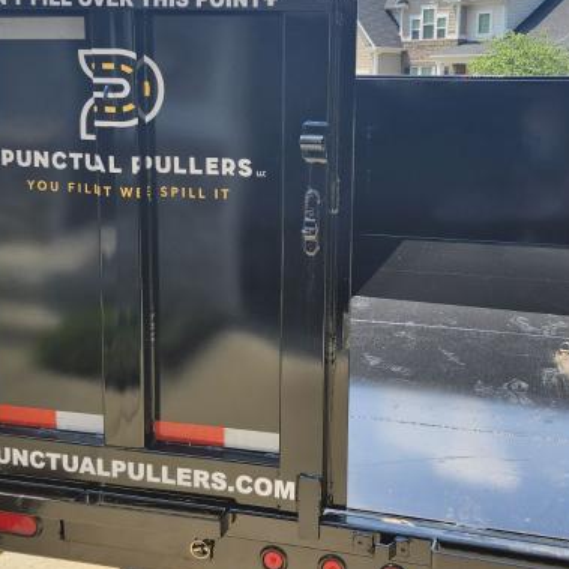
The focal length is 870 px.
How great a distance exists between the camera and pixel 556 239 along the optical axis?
24.2ft

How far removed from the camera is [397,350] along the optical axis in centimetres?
429

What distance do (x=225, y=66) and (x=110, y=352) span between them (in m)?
0.92

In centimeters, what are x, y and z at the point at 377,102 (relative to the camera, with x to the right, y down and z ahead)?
(83, -163, 769)

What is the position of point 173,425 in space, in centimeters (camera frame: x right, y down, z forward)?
(-33, 43, 269)

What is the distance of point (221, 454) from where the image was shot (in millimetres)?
2632

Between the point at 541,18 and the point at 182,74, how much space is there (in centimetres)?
3442

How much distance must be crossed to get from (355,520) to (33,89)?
5.14 feet

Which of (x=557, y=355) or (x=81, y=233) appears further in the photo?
(x=557, y=355)

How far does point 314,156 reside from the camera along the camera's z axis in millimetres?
2323

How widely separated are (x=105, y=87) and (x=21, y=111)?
28cm

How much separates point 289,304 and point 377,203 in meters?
5.56

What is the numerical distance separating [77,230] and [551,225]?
218 inches

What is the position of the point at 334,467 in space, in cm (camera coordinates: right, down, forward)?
(15, 53, 255)

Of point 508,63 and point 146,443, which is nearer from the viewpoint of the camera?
point 146,443

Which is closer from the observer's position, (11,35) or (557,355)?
(11,35)

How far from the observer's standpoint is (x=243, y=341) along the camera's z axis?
253 cm

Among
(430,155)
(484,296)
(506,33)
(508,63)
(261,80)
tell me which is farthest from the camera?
(506,33)

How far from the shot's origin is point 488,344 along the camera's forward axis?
14.6 feet

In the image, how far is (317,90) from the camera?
2325 millimetres

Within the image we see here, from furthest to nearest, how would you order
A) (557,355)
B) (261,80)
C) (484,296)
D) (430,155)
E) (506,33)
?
(506,33)
(430,155)
(484,296)
(557,355)
(261,80)

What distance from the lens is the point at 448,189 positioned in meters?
7.56

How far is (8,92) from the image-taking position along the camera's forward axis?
2.60 m
